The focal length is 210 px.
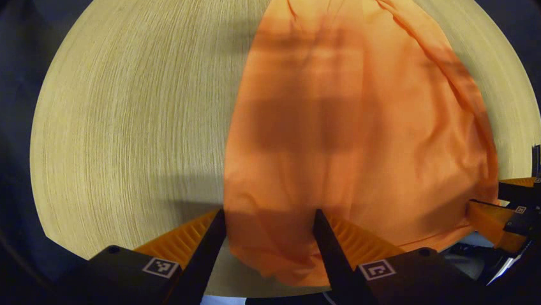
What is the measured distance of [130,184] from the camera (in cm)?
16.2

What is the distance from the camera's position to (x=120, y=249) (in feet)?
0.24

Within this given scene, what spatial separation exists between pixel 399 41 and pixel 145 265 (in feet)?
1.02

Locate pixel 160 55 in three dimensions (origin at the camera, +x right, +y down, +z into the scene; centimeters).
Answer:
(-11.8, -11.2, 17.0)

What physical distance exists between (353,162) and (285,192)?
6.4 cm

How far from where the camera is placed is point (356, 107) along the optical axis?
16.5cm

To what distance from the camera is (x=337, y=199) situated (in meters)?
0.16

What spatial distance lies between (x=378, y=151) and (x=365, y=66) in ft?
0.32

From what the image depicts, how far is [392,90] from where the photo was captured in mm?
166

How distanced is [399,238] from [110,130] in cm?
31.4

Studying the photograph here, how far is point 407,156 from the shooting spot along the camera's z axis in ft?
0.53

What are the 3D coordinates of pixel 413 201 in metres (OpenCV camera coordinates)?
(0.137, 0.058, 0.158)

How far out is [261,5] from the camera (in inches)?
6.87

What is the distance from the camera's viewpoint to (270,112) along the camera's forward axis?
0.555 feet
